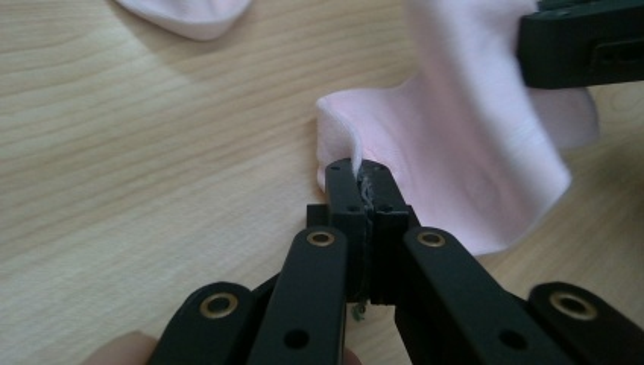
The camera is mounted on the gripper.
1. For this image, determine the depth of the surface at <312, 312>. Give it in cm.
5.2
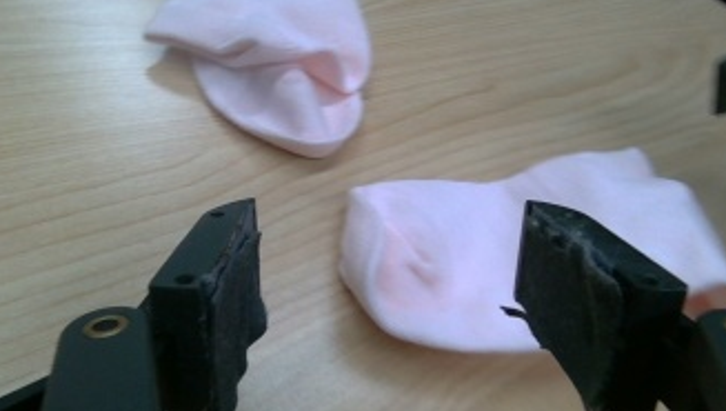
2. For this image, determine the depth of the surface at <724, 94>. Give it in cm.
19.6
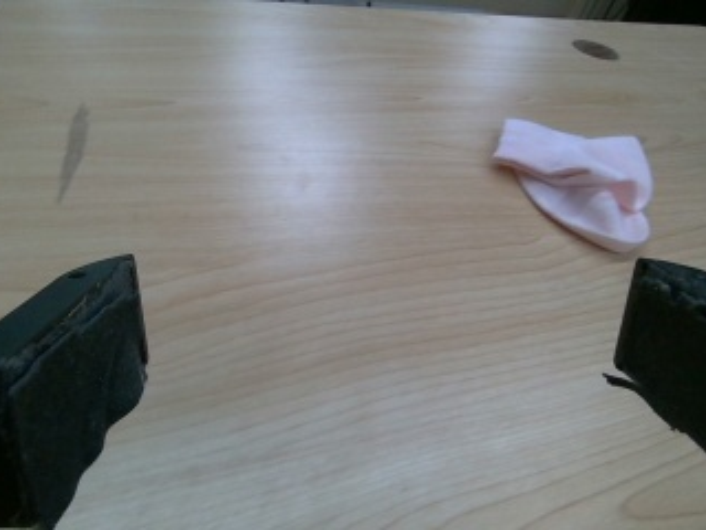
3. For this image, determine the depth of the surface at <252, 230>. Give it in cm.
22.6
